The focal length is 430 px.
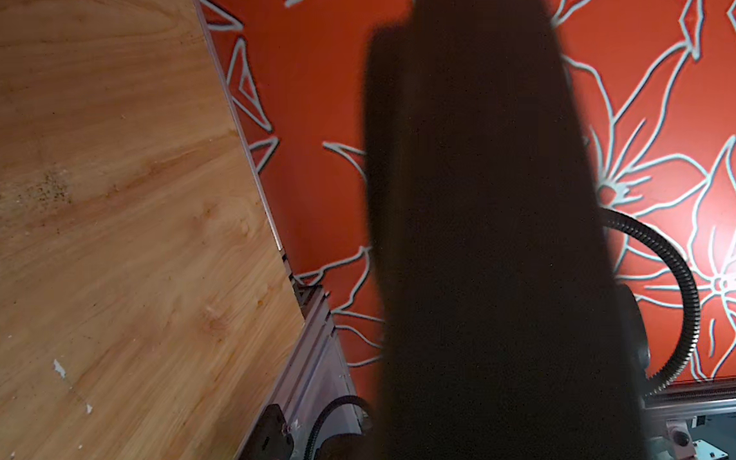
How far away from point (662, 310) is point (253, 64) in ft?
2.267

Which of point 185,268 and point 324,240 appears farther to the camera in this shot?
point 324,240

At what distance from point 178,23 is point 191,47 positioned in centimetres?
2.2

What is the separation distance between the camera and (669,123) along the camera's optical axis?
507 millimetres

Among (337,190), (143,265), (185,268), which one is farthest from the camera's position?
(337,190)

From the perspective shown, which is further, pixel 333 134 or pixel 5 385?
pixel 333 134

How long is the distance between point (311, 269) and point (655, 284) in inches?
21.39

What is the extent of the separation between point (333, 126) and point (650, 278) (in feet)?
1.707

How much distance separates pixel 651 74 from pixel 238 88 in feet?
1.759

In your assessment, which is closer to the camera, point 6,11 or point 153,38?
point 6,11

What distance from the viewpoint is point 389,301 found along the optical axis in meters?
0.054

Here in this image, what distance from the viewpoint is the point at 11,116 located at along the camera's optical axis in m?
0.316

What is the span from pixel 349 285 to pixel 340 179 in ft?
0.545

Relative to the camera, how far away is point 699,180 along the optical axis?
52.5cm

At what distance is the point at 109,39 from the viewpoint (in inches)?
15.56

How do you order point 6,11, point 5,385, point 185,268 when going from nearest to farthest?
point 5,385 → point 6,11 → point 185,268

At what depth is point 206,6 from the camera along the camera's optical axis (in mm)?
592

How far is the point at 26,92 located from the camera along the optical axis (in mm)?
327

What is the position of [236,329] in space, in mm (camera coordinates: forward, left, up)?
(494, 130, -97)

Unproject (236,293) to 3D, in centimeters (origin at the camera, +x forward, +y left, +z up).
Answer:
(50.3, 13.2, -6.4)

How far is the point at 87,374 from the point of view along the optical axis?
336mm

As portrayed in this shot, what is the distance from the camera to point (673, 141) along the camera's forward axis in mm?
514

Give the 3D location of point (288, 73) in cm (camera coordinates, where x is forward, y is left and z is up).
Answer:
(60.1, 9.5, 18.9)
